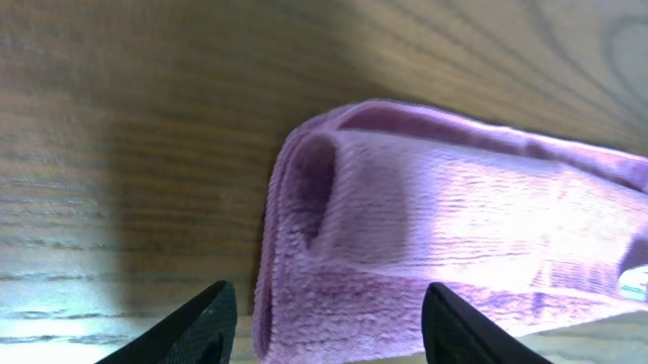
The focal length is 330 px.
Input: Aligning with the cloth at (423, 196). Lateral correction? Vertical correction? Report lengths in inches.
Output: right 1.6 inches / up 0.3 inches
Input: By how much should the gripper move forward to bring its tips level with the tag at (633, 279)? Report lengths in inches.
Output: 4.2 inches
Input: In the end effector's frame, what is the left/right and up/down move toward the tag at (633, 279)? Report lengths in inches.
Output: right 8.6 inches / down 3.6 inches
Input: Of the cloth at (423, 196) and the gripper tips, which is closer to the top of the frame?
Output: the cloth at (423, 196)
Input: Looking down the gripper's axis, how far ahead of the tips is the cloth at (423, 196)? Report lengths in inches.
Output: 2.0 inches
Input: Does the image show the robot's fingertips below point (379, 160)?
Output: yes
